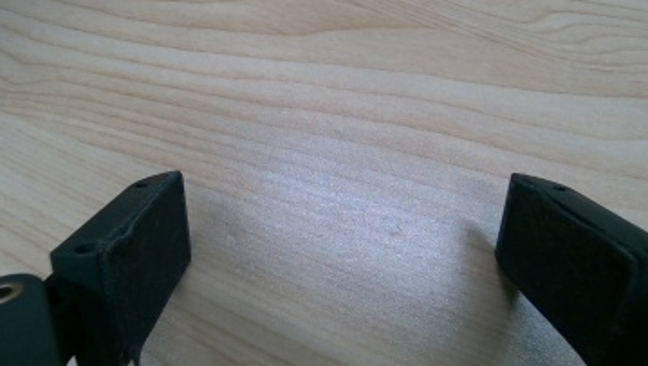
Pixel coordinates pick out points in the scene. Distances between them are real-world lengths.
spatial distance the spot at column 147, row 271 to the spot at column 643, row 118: 14.8 centimeters
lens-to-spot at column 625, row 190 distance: 11.4 centimeters
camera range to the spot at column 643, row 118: 12.6 centimeters
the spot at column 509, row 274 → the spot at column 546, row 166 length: 3.8 centimeters
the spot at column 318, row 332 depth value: 9.4 centimeters
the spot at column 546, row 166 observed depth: 11.7 centimeters
